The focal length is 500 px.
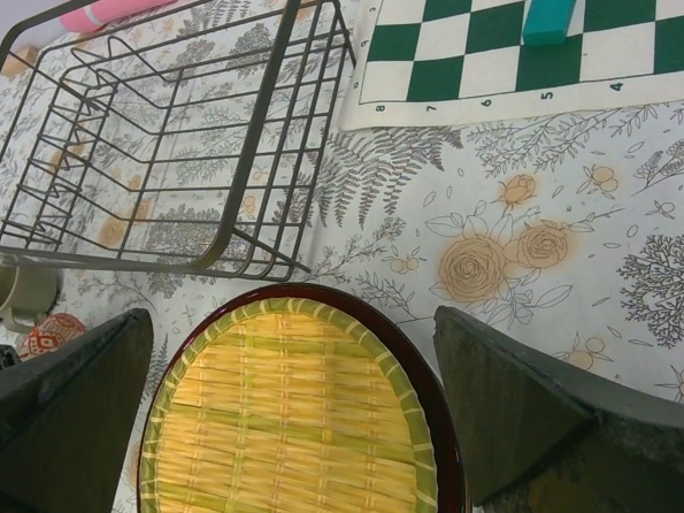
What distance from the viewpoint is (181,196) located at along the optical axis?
461mm

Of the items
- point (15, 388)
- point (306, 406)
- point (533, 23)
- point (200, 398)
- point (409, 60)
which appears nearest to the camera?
point (15, 388)

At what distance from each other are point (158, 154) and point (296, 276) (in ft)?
0.77

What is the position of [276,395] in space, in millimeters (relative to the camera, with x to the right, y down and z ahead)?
(-37, 77, 272)

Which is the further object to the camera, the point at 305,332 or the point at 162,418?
the point at 162,418

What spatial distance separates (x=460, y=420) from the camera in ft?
0.42

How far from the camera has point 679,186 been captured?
27.7cm

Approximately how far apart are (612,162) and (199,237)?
31.2 cm

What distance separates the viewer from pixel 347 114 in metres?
0.39

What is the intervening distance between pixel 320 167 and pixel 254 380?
0.546ft

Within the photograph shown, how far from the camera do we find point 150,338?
14.4cm

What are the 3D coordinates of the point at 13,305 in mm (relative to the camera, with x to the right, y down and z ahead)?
(-325, 48, 459)

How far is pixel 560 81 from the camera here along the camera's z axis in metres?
0.33

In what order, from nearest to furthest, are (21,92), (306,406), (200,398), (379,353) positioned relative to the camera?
(379,353)
(306,406)
(200,398)
(21,92)

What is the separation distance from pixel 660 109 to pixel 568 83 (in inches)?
2.10

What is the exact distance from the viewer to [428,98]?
36.6 centimetres

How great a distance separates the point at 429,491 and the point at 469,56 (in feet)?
0.95

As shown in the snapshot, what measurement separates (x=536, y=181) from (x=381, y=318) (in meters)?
0.14

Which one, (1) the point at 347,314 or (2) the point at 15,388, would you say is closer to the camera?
(2) the point at 15,388

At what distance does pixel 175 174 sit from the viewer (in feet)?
1.56

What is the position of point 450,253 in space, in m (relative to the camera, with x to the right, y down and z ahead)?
(0.067, -0.002, 0.323)

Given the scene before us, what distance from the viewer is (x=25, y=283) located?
47.0 centimetres

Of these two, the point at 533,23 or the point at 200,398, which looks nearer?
the point at 200,398
